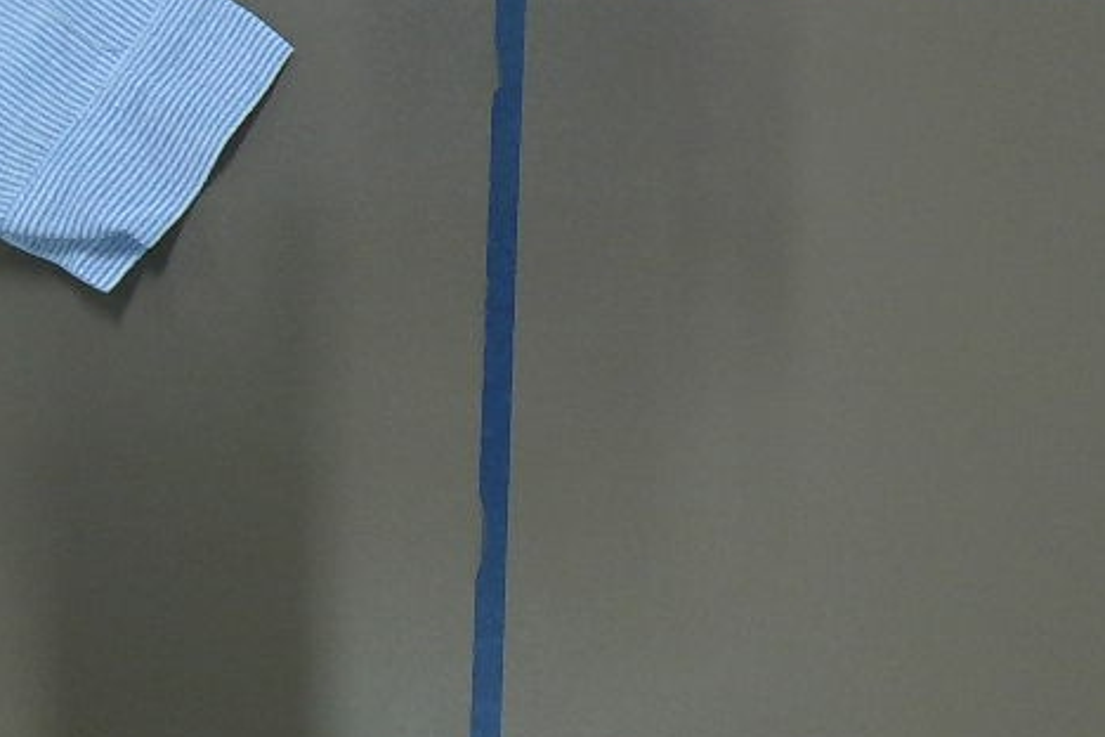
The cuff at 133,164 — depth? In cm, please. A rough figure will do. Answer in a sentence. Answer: The cuff at 133,164 sits 35 centimetres from the camera.
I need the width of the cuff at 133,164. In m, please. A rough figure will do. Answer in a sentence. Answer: The cuff at 133,164 is roughly 0.04 metres across.
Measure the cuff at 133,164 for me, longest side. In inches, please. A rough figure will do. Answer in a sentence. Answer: A ruler laid along the cuff at 133,164 would read about 4 inches.
